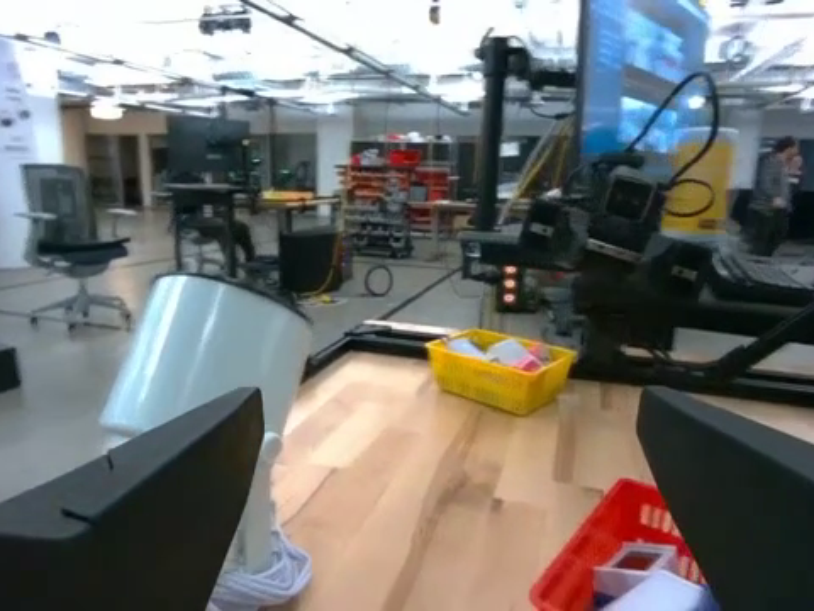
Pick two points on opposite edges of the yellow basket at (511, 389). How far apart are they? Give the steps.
Physical span ≈ 15.9 cm
Opposite edges: (429, 356), (561, 386)
Span in the image = sqrt((561 - 429)^2 + (386 - 356)^2) = 135 px
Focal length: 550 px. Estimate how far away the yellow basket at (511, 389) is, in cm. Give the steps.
Depth = focal length * physical span / span in the image = 550 * 15.9 / 135 = 64.8 cm
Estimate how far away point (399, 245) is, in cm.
549.6
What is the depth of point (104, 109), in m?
5.180
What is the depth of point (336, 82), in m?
5.093
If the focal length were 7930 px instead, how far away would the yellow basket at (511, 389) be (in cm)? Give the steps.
Depth = focal length * physical span / span in the image = 7930 * 15.9 / 135 = 934.0 cm
